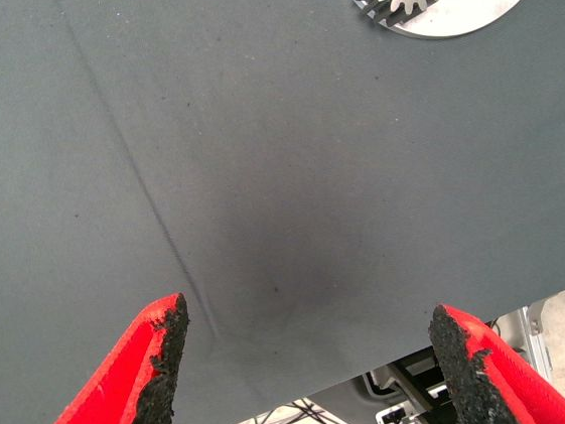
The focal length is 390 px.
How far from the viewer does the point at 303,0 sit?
0.222m

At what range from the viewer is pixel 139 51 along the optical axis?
0.217m

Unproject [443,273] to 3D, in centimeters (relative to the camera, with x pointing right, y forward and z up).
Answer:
(11.1, 27.2, -4.3)

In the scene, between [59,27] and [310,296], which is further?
[310,296]

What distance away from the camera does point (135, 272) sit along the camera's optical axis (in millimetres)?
243

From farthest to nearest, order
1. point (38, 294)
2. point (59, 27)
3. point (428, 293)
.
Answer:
1. point (428, 293)
2. point (38, 294)
3. point (59, 27)

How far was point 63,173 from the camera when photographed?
22.5 cm

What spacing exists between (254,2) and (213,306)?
0.606 feet

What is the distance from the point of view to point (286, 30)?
0.225 metres

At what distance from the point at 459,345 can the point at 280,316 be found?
18.8 centimetres

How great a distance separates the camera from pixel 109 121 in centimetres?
22.2

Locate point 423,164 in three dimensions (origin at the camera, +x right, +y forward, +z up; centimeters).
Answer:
(9.0, 25.3, 3.0)

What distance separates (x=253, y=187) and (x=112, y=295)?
0.370 feet

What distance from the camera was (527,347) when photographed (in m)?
1.110

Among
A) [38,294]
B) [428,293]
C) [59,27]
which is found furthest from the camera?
[428,293]

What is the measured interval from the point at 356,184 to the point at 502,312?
14.9cm

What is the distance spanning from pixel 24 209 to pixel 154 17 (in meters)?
0.135

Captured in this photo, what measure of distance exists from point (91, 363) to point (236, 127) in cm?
18.0

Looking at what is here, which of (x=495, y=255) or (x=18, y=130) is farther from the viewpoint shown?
(x=495, y=255)

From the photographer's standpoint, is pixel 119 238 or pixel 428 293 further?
pixel 428 293

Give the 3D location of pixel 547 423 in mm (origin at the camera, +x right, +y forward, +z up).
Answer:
(45, 67, -36)

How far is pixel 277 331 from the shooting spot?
0.264m

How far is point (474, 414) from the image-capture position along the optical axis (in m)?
0.077
